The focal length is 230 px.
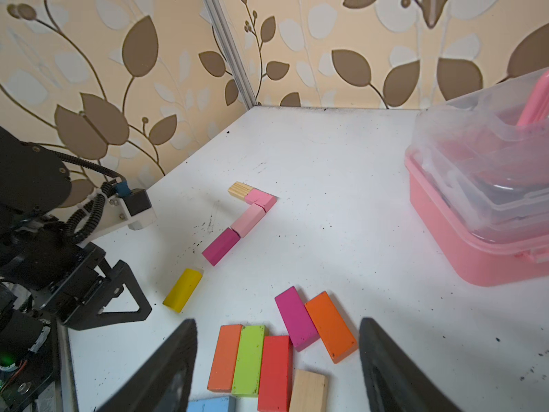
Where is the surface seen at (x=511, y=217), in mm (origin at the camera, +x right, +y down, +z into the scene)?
(183, 8, 177)

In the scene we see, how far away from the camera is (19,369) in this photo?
36.4 cm

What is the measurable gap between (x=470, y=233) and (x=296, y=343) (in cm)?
19.1

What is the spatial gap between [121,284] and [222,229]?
7.41 inches

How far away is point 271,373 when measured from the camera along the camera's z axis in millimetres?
237

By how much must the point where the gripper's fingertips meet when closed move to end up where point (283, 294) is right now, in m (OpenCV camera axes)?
(0.010, 0.054, 0.194)

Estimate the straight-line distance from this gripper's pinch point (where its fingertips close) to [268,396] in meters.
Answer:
0.18

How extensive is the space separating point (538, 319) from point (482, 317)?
39 mm

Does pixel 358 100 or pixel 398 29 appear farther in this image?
pixel 358 100

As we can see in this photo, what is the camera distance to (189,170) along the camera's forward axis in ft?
2.18

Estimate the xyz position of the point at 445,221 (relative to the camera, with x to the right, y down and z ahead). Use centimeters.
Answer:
(17.8, 1.5, 24.0)

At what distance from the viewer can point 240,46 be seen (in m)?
0.74

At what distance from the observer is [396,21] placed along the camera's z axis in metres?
0.43

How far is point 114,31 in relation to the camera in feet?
1.91

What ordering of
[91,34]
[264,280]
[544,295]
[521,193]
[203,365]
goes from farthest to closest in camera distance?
[91,34]
[264,280]
[203,365]
[544,295]
[521,193]

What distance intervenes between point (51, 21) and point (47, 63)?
0.276 ft

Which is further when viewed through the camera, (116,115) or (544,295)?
(116,115)

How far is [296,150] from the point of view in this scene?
53.6 cm

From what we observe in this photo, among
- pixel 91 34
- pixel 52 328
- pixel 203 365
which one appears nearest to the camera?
pixel 203 365

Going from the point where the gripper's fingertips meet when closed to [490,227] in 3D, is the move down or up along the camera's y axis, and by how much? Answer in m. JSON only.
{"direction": "up", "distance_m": 0.033}

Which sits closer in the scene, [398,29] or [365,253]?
[365,253]

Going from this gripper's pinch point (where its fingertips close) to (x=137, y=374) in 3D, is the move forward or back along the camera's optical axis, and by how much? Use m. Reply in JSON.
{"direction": "back", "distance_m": 0.029}

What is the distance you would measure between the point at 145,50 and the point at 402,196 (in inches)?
29.03

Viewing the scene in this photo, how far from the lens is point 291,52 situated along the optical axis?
24.69 inches

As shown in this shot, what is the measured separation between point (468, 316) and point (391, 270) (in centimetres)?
7.6

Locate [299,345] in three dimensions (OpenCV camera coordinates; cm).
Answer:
(2.7, 13.7, 24.6)

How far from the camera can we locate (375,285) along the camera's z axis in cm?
27.3
